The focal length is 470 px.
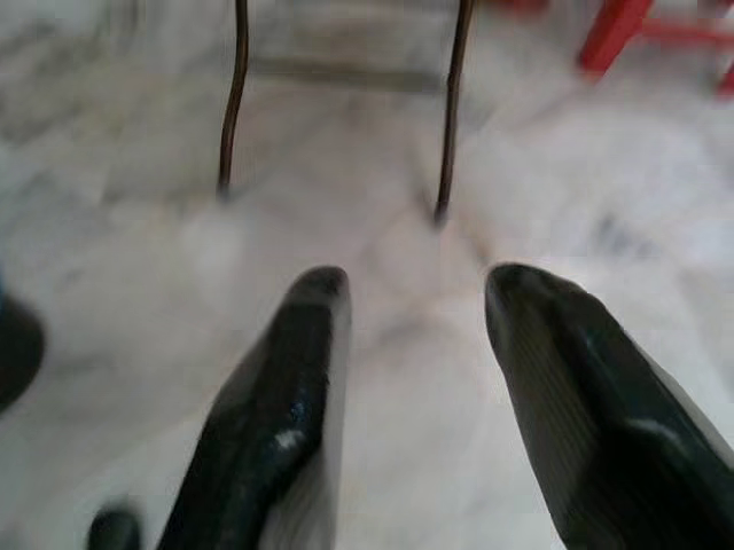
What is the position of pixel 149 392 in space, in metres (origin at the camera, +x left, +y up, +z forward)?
(0.371, -0.210, 0.801)

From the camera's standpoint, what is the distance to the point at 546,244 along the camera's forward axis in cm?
85.9

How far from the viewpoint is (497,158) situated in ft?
3.05

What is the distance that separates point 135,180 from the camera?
3.024 ft

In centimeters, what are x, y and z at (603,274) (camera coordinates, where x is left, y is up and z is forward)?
(-43.8, -0.6, 84.0)

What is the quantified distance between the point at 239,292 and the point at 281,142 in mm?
329

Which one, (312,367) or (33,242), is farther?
(33,242)

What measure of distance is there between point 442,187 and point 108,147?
0.69 m

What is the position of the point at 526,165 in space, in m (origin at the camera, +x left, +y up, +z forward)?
(-0.326, 0.212, 0.923)

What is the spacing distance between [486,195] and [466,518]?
0.56 metres

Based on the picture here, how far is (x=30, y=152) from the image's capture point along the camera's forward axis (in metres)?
0.95

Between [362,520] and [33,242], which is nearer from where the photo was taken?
[362,520]

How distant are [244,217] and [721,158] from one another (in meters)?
0.96

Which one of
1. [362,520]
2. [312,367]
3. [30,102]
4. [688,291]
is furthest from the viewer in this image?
[30,102]

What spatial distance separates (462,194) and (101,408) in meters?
0.76

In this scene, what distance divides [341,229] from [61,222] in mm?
540

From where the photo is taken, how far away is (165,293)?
2.758ft

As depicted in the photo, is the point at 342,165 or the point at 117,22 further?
the point at 117,22

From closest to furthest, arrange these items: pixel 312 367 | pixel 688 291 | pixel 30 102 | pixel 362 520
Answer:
1. pixel 312 367
2. pixel 362 520
3. pixel 688 291
4. pixel 30 102

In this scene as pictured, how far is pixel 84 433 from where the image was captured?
31.12 inches

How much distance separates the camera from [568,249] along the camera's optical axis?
0.85 meters

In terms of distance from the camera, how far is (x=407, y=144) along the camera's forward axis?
94.3cm

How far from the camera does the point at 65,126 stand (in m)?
0.97
